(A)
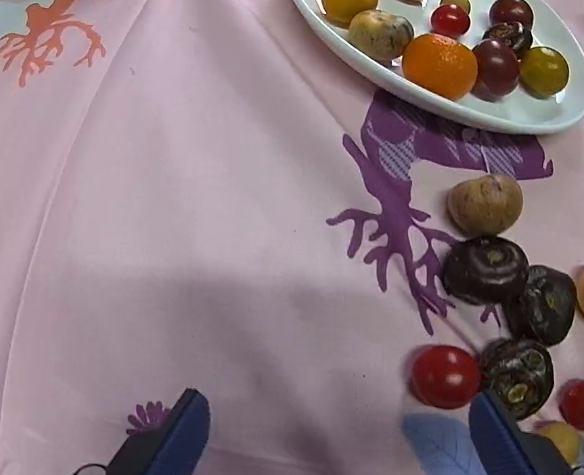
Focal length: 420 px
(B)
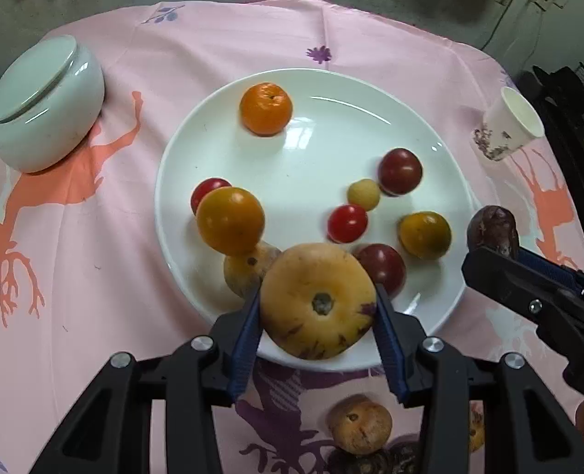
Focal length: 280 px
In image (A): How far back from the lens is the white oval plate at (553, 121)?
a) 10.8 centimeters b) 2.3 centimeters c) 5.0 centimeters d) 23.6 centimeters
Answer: d
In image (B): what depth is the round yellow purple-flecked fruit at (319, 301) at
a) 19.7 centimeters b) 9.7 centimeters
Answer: b
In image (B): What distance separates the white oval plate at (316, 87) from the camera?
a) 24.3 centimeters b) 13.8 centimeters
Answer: a
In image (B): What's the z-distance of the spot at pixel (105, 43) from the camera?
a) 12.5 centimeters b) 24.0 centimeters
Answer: b
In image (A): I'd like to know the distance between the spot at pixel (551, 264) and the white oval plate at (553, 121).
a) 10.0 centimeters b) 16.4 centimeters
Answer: a
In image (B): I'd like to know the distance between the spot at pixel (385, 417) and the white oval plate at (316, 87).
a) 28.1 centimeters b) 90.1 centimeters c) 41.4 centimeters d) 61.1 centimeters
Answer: a
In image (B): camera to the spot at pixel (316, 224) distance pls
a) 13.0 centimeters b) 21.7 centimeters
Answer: b
